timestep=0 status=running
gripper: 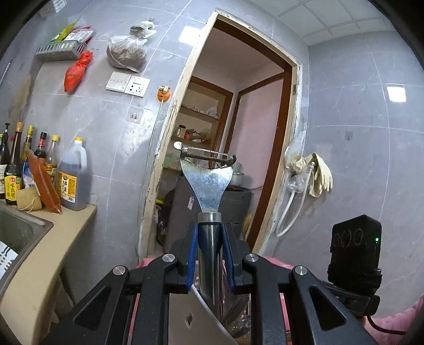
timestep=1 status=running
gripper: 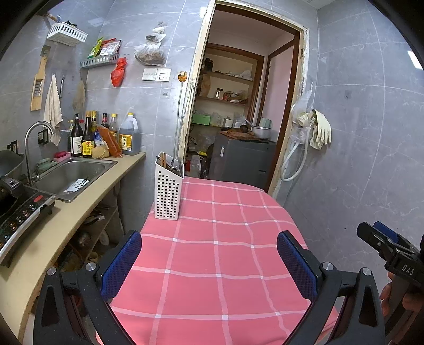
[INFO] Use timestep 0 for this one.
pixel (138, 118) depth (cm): 56.2
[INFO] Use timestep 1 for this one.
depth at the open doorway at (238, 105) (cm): 213.0
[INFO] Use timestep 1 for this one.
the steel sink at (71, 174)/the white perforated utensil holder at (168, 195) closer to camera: white perforated utensil holder
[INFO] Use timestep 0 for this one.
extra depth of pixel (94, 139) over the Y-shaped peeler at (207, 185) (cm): 36.6
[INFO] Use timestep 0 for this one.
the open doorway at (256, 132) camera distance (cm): 151.3
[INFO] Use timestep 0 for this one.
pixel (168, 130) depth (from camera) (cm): 64.0
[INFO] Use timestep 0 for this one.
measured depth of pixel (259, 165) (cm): 140.7
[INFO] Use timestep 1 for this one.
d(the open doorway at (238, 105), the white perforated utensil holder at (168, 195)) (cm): 212.3
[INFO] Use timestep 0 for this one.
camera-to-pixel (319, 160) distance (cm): 75.6
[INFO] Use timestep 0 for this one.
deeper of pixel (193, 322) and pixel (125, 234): pixel (125, 234)
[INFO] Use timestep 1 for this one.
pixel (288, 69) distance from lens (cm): 123.3
